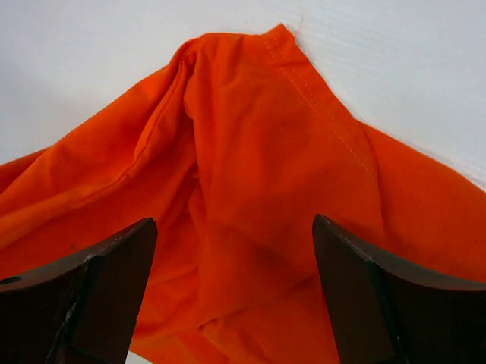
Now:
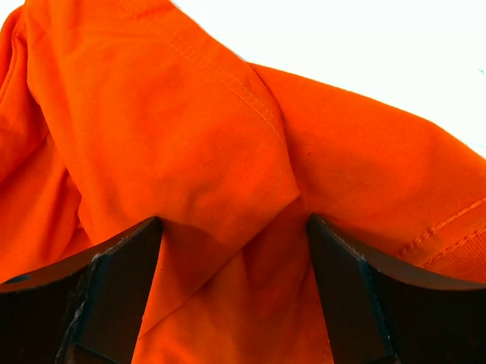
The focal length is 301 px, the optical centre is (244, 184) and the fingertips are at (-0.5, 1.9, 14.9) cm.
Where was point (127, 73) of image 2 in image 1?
[265, 109]
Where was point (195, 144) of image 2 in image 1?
[306, 177]
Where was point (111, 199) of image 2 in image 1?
[228, 202]
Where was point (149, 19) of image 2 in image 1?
[289, 69]
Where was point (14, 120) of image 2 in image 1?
[170, 122]
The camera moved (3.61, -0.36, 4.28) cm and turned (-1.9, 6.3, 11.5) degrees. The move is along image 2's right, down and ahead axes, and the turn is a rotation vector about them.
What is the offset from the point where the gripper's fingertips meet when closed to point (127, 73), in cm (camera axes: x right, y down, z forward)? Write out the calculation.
Match in image 1: (265, 109)
Lens distortion: small
Corrected for the turn = (265, 109) rotated by (1.9, -6.3, -11.5) degrees = (216, 99)
Parallax in x = 216 − 127 = 89 px
Pixels from centre = 216 − 244 = -28 px
Depth = (focal length × move right − pixels from centre × move ahead) ÷ parallax = (301 × 3.61 − (-28) × 4.28) ÷ 89 = (1086.61 − (-119.84)) ÷ 89 = 1206.45 ÷ 89 = 13.6 cm
Right of the camera = (x − centre x) × depth ÷ focal length = (127 − 244) × 13.6 ÷ 301 = -5.3 cm
Down from the camera = (y − centre y) × depth ÷ focal length = (73 − 184) × 13.6 ÷ 301 = -5.0 cm
From the fingertips = (right, down, depth) − fingertips = (-5.3, -5.0, 13.6) − (-0.5, 1.9, 14.9) = (-4.8, -6.9, -1.3) cm
Is that point where the fingertips would close? no
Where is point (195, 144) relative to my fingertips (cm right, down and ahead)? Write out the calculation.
Match in image 1: (306, 177)
Lens distortion: small
Corrected for the turn = (306, 177) rotated by (1.9, -6.3, -11.5) degrees = (269, 158)
Parallax in x = 269 − 195 = 74 px
Pixels from centre = 269 − 244 = 25 px
Depth = (focal length × move right − pixels from centre × move ahead) ÷ parallax = (301 × 3.61 − 25 × 4.28) ÷ 74 = (1086.61 − 107) ÷ 74 = 979.61 ÷ 74 = 13.2 cm
Right of the camera = (x − centre x) × depth ÷ focal length = (195 − 244) × 13.2 ÷ 301 = -2.1 cm
Down from the camera = (y − centre y) × depth ÷ focal length = (144 − 184) × 13.2 ÷ 301 = -1.8 cm
From the fingertips = (right, down, depth) − fingertips = (-2.1, -1.8, 13.2) − (-0.5, 1.9, 14.9) = (-1.6, -3.7, -1.7) cm
Is that point where the fingertips would close? no
